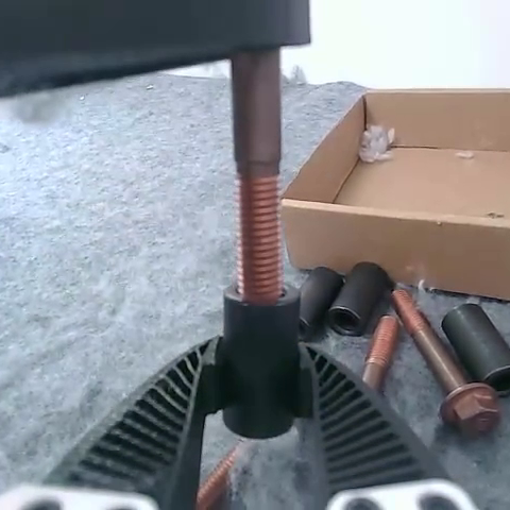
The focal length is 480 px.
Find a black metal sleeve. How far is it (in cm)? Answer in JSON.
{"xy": [482, 350], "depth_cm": 18.1}
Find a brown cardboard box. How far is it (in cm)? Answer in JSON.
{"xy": [504, 223], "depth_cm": 18.8}
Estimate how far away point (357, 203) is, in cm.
29.1
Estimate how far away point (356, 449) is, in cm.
8.7
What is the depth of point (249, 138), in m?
0.103
